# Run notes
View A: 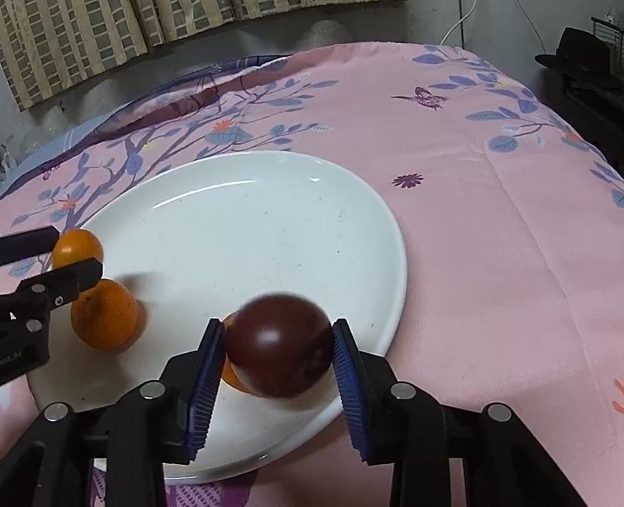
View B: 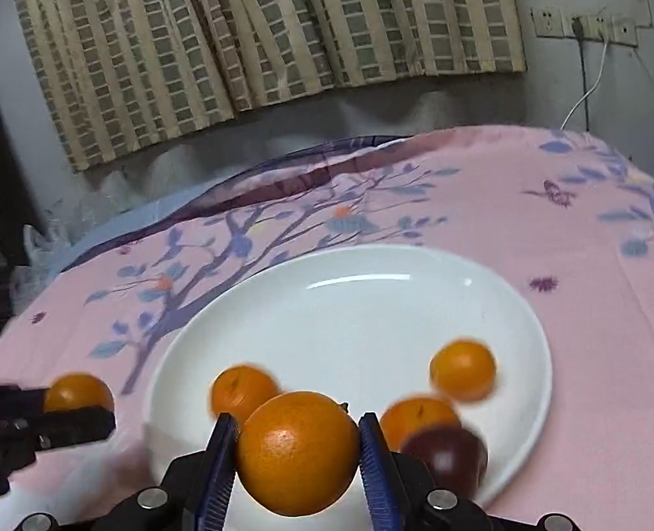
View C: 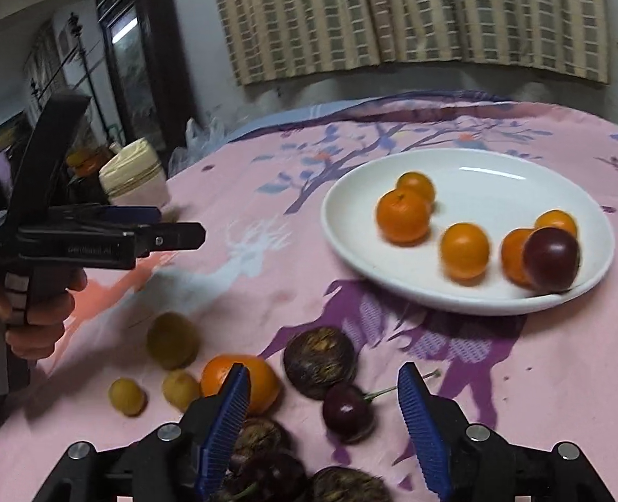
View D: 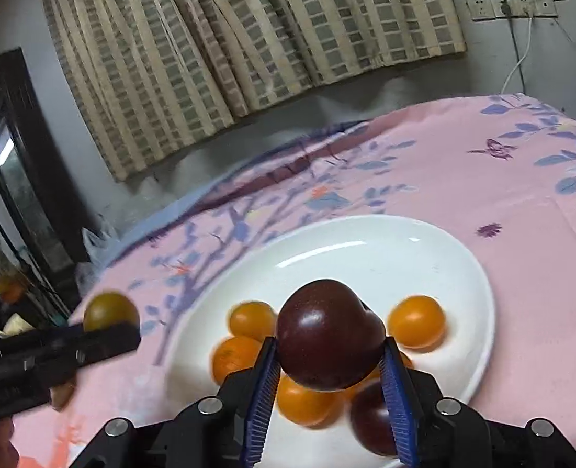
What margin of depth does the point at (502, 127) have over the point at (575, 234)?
Roughly 22.5 cm
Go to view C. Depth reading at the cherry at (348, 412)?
Roughly 13.8 cm
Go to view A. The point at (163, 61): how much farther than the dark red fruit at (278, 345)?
Roughly 78.5 cm
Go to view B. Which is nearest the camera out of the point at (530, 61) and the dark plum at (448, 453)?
The dark plum at (448, 453)
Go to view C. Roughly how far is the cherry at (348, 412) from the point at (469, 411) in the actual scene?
Roughly 6.5 cm
